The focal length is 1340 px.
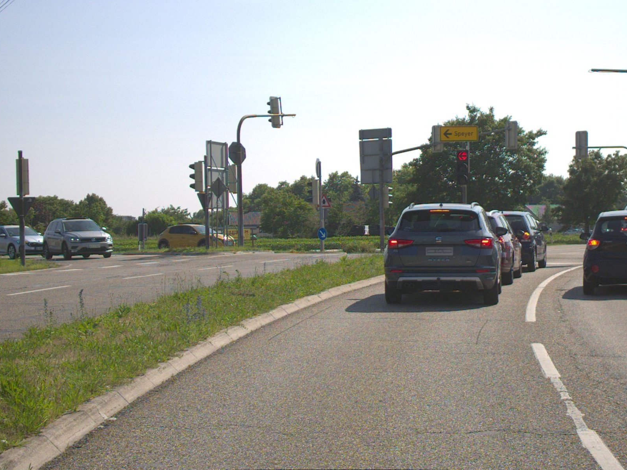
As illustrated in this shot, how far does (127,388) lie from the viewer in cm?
1042

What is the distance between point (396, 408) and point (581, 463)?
233 centimetres

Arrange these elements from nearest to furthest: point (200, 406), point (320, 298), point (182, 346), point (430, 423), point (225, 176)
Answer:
point (430, 423) < point (200, 406) < point (182, 346) < point (320, 298) < point (225, 176)

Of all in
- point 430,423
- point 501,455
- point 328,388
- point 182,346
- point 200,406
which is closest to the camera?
point 501,455

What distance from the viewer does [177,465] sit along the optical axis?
25.8 feet

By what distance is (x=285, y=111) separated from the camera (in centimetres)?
5794

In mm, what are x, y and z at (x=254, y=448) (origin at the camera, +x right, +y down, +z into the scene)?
(-365, 1321, 8369)

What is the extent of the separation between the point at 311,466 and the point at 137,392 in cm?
301

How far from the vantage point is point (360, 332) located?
16.1 metres

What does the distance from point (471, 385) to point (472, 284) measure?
9137 mm

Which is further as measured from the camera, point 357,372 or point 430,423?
point 357,372

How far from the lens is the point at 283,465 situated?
784 centimetres

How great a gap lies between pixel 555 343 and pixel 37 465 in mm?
8404

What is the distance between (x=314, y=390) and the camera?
1099 centimetres

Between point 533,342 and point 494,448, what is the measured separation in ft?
22.2

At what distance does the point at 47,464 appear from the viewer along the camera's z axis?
7.77 meters

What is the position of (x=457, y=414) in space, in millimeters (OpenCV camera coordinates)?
(1052, 1299, 9786)

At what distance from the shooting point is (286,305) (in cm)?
1886

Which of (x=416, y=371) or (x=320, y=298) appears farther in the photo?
(x=320, y=298)

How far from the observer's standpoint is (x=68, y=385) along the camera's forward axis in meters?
10.1

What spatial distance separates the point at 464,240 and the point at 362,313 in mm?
2389

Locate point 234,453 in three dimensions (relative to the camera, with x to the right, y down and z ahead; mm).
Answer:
(-479, 1325, 8189)

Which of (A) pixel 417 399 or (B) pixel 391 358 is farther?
(B) pixel 391 358
